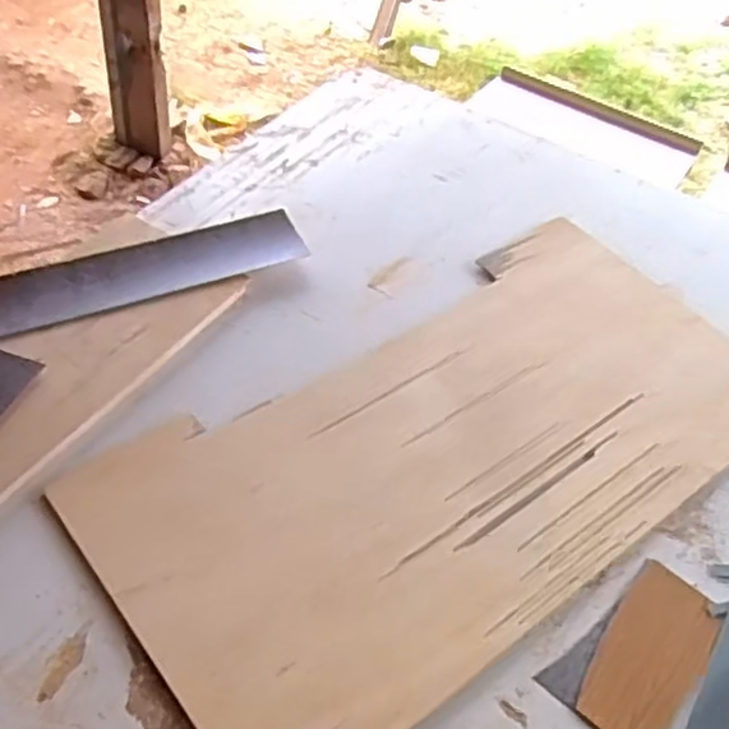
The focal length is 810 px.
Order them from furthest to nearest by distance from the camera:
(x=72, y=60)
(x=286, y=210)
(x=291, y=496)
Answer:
(x=72, y=60)
(x=286, y=210)
(x=291, y=496)

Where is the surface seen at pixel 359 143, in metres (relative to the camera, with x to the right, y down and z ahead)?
(-0.008, -0.331, 1.228)

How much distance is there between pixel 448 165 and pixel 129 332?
545mm

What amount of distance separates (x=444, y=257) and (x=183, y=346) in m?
0.36

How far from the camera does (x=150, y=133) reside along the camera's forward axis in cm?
223.1

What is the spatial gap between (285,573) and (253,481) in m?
0.11

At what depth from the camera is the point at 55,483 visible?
0.79m

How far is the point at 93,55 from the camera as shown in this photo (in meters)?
2.56

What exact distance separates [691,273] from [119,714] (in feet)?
2.88

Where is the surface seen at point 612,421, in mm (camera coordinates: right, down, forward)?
(275, 64, 903)

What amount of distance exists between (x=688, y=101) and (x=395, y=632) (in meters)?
2.35

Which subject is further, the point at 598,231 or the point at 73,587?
the point at 598,231

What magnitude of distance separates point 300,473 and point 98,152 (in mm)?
1760

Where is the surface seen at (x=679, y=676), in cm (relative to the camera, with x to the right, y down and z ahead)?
(28.3, 28.0, 72.2)

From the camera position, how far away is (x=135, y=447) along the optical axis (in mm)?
828

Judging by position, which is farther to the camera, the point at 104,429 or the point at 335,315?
the point at 335,315

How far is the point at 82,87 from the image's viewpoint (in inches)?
97.14

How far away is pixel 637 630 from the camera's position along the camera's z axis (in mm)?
747

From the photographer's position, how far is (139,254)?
39.57 inches

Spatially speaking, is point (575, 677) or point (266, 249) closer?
point (575, 677)

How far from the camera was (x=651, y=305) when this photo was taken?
3.324 ft

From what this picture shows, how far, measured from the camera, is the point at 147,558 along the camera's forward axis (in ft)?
2.47

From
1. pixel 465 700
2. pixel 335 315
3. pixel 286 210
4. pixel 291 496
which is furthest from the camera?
pixel 286 210
